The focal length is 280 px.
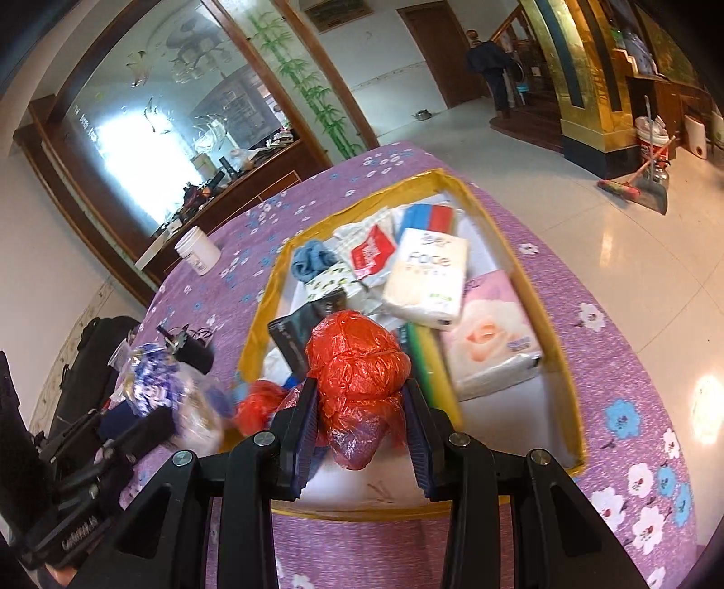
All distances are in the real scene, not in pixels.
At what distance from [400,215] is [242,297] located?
0.286 metres

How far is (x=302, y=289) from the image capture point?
1.119ft

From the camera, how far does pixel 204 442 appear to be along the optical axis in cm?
12.7

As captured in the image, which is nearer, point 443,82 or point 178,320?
point 178,320

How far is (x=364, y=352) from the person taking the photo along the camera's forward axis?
0.366ft

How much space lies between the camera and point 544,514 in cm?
4.2

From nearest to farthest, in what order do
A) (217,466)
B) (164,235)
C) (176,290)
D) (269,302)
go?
(217,466) → (269,302) → (176,290) → (164,235)

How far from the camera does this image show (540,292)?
17.3cm

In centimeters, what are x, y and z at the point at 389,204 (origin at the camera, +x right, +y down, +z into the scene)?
(3.9, -13.3, 32.0)

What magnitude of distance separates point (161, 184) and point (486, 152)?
251.6 cm

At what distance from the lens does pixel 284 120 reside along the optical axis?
1040mm

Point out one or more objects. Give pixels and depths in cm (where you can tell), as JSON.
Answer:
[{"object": "pink tissue pack", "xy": [493, 335], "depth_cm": 14.5}, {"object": "bunched red plastic bag", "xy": [358, 363], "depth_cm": 10.8}, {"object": "tiled floor", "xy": [634, 254]}, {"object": "red-and-white packet", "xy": [373, 254], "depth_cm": 22.7}, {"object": "blue cloth", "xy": [312, 263], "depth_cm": 29.2}, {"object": "box", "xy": [561, 354], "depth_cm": 10.5}]

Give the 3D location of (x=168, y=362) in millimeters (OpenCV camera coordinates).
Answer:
(-119, 31, 144)

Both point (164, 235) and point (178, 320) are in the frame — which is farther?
point (164, 235)

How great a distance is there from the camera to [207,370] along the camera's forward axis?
13.06 inches

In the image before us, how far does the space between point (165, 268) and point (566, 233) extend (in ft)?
7.305

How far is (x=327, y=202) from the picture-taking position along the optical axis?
52.6 centimetres

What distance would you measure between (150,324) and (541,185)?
2118 mm
